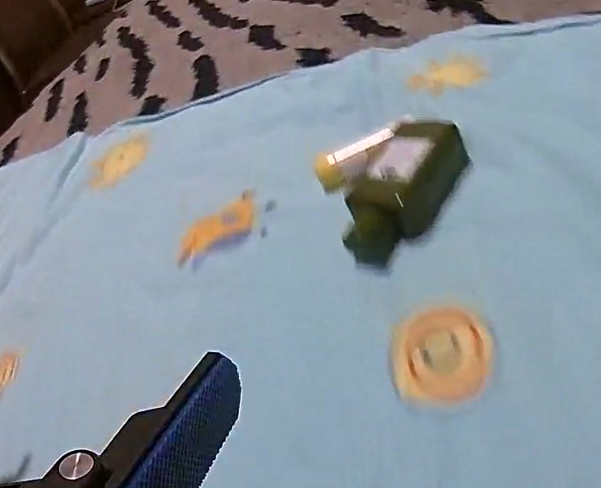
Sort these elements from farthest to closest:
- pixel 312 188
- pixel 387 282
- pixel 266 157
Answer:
1. pixel 266 157
2. pixel 312 188
3. pixel 387 282

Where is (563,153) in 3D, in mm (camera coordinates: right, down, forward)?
(134, -47, 240)

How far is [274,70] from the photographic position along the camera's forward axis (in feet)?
1.517

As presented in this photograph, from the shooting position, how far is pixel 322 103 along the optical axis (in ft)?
1.210

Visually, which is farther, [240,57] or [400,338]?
[240,57]

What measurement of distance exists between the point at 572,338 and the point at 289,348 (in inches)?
4.71

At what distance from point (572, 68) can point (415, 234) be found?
0.558 ft

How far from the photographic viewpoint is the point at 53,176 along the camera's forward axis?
0.481m

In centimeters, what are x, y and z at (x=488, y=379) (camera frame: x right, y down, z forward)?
(6.6, 5.0, 17.6)

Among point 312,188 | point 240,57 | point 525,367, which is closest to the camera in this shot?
point 525,367

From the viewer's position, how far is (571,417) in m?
0.151

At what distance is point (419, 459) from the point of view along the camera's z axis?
0.167m

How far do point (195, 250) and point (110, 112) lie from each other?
1.106ft

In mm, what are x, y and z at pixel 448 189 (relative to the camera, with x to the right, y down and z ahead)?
(74, -27, 252)

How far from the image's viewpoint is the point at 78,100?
65.2 centimetres

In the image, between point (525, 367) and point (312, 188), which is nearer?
point (525, 367)

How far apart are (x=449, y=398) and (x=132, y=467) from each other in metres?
0.131

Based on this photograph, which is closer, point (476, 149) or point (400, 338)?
point (400, 338)

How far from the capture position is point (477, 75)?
32.0 centimetres

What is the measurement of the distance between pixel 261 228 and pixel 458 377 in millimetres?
151

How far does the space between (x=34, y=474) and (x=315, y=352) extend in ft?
0.567

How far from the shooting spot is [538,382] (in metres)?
0.166

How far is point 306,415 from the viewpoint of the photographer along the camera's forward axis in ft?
0.654
